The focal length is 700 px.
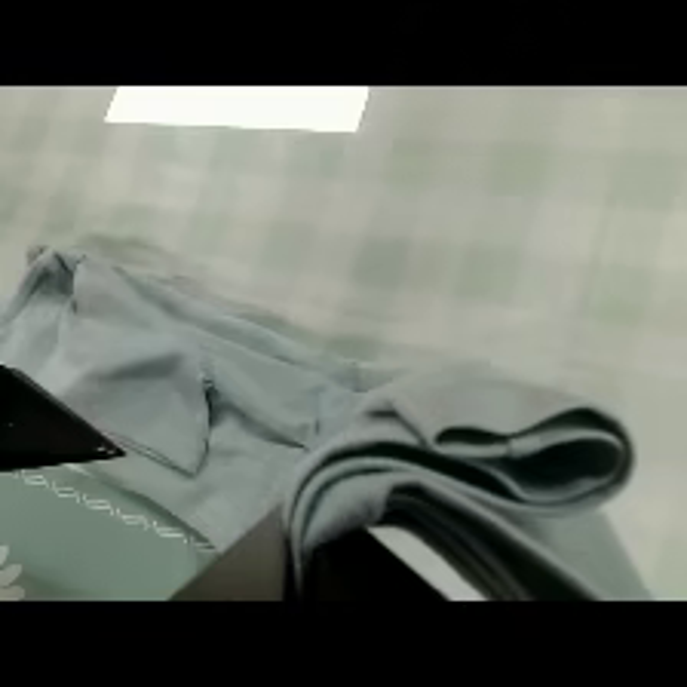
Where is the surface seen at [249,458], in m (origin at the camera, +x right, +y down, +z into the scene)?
(-0.032, 0.051, 0.469)

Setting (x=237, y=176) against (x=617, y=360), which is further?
(x=237, y=176)

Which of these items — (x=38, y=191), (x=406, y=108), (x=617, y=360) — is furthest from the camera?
(x=38, y=191)

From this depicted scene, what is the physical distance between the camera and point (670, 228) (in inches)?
16.32

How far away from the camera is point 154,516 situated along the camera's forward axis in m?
0.484

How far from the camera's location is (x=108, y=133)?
628 millimetres

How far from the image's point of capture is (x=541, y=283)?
43.6cm

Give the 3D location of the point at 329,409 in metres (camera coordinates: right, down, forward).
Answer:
(0.021, 0.017, 0.457)

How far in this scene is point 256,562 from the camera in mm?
149

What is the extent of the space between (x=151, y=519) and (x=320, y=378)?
152mm

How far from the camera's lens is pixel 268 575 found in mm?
143

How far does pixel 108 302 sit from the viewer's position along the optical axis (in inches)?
21.47

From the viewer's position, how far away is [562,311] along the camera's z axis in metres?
0.427

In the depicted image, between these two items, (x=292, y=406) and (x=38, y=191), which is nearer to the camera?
(x=292, y=406)

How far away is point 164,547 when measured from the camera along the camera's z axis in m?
0.474

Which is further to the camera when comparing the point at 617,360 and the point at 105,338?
the point at 105,338

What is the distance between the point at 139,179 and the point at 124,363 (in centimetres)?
18.0

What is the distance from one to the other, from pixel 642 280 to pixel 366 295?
0.558 feet

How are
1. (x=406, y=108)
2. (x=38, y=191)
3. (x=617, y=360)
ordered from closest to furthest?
(x=617, y=360) < (x=406, y=108) < (x=38, y=191)

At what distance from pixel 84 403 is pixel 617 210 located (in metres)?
0.382

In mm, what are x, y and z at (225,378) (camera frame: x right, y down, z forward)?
(-51, -3, 491)

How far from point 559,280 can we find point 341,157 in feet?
0.618

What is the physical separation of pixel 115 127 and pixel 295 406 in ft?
1.095
